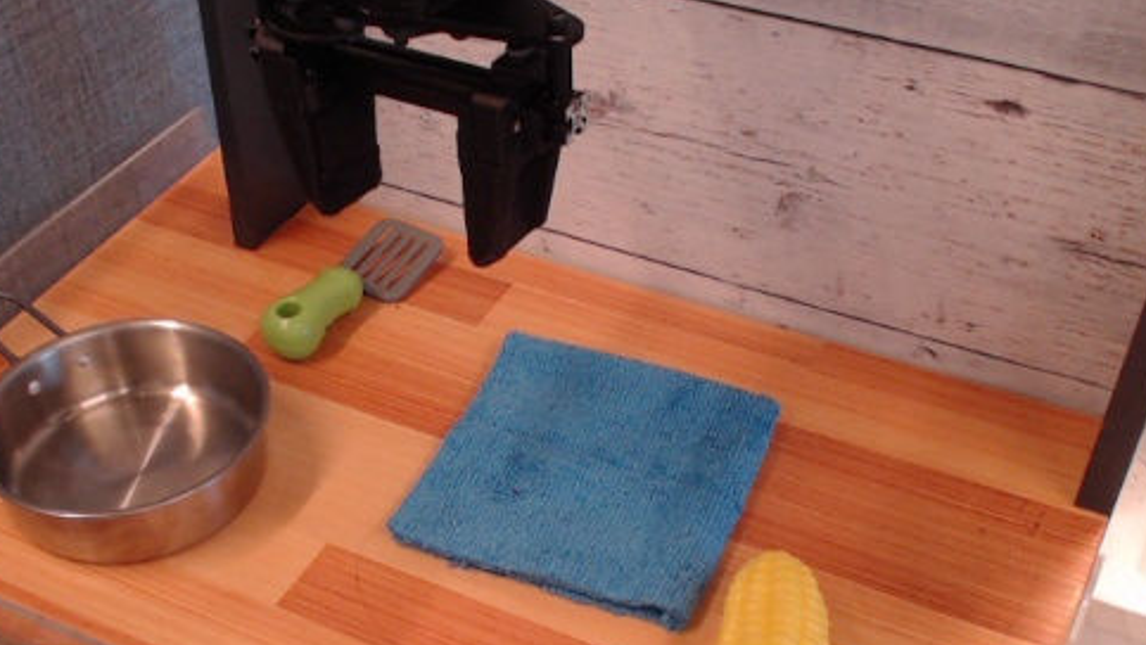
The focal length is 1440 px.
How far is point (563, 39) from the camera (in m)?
0.336
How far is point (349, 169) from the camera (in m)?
0.409
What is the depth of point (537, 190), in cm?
38.6
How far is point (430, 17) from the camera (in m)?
0.346
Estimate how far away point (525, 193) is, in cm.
38.4
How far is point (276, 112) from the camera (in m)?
0.389
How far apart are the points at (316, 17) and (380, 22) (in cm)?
3.8
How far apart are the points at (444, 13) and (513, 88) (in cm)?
2.5
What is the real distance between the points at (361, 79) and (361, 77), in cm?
0.1
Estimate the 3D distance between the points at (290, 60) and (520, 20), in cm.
6.8
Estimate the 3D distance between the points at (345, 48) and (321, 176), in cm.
3.7
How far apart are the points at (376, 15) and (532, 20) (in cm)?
3.9
